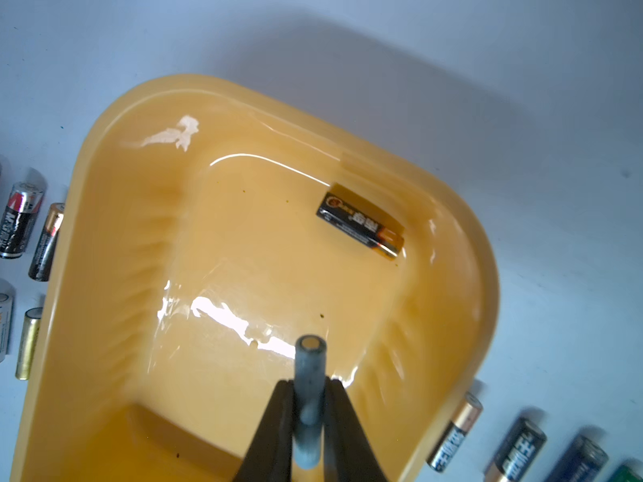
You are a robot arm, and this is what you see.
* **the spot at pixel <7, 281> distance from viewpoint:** 17 cm.
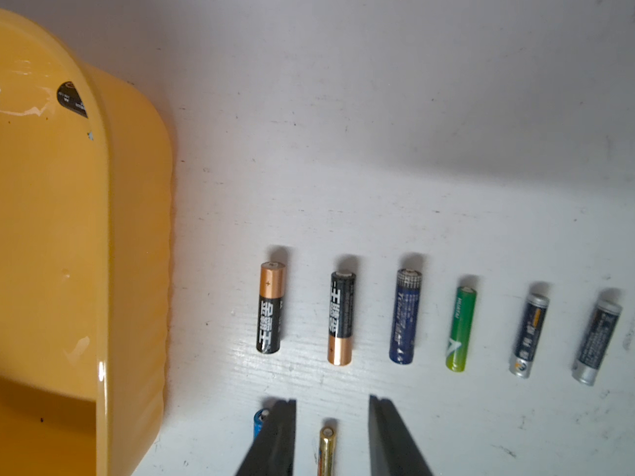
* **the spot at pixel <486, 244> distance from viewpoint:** 17 cm.
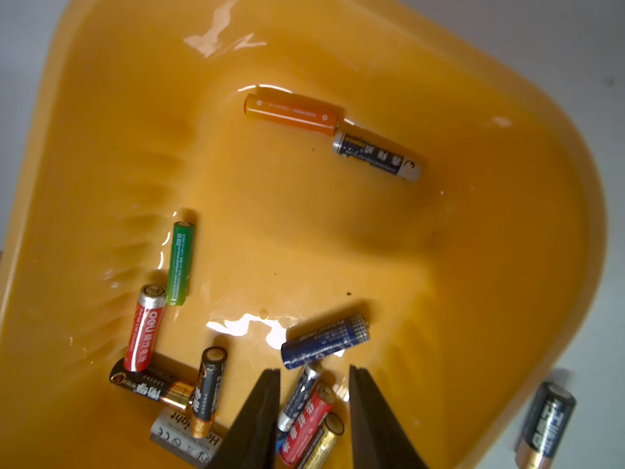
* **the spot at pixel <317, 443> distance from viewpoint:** 15 cm.
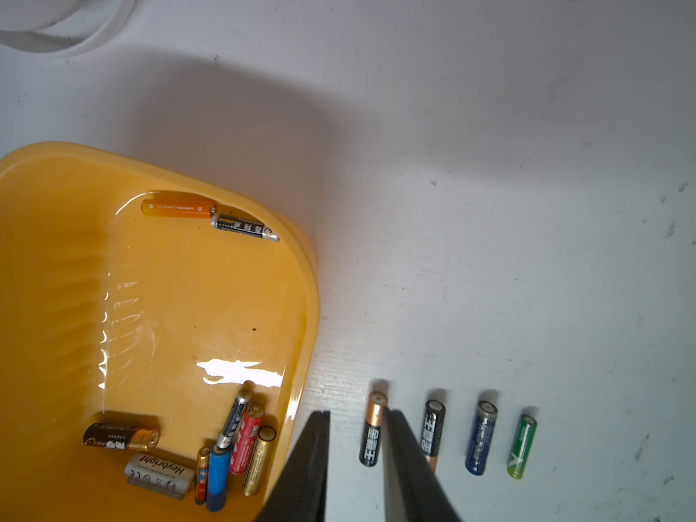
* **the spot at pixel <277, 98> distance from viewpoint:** 18 cm.
